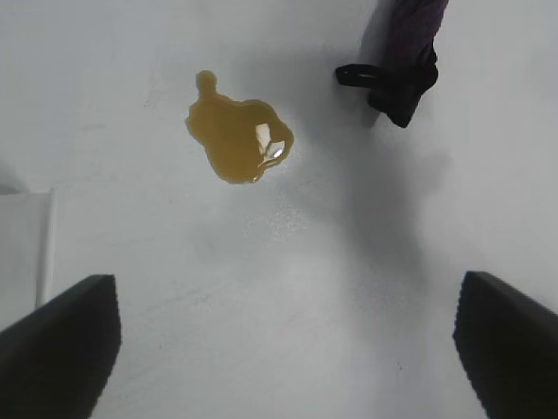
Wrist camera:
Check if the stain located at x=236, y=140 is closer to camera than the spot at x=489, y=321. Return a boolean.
False
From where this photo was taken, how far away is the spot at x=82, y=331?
About 4.1 inches
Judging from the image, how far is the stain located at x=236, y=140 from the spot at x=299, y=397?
About 7.5 inches
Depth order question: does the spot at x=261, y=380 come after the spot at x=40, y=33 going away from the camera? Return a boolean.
True
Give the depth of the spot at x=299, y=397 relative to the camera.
About 14.0 inches
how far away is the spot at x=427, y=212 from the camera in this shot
About 15.3 inches
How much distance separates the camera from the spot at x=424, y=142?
About 14.9 inches
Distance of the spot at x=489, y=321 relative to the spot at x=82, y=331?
About 3.4 inches
